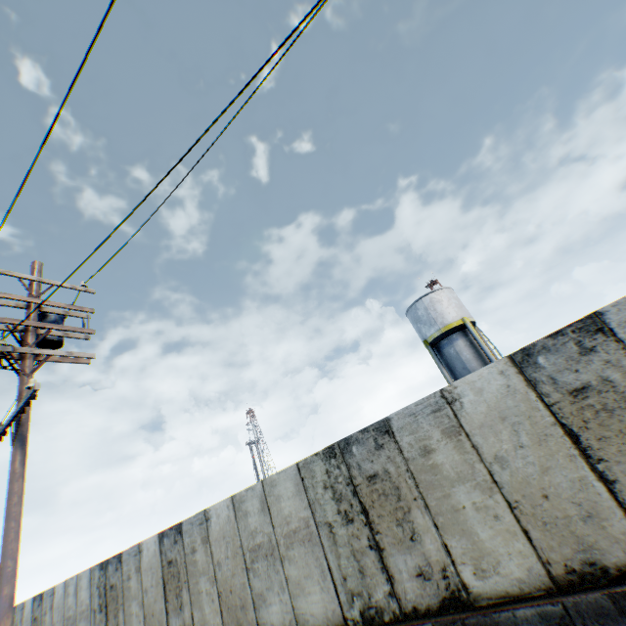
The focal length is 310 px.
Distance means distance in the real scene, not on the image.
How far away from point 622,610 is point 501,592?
1.34 metres

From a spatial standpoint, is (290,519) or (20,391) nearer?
(20,391)

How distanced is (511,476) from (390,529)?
2310 millimetres

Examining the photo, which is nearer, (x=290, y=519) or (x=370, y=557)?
(x=370, y=557)

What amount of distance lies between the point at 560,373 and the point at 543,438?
100 centimetres

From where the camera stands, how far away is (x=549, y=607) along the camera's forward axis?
13.7 ft

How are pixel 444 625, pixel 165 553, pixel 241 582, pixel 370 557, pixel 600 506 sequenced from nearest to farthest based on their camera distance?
pixel 600 506
pixel 444 625
pixel 370 557
pixel 241 582
pixel 165 553

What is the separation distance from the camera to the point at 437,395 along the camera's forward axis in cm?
560

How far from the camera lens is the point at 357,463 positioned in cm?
625

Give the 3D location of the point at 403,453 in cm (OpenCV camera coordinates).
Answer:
(166, 258, 575)

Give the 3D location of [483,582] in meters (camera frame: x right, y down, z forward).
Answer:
(2.55, 4.03, 4.68)

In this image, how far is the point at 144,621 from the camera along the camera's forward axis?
9.22 meters

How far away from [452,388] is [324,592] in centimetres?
474

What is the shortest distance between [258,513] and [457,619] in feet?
14.5

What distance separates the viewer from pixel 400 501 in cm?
562

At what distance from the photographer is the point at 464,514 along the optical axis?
500cm

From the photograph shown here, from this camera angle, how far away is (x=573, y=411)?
446 cm

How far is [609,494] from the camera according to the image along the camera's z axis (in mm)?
4086

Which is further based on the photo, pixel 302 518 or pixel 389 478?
pixel 302 518

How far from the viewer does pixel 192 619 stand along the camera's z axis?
809 cm

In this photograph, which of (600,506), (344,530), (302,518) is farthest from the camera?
(302,518)

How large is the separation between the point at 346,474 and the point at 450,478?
2024mm

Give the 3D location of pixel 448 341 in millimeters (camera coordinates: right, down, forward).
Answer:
(9799, 2087, 22641)
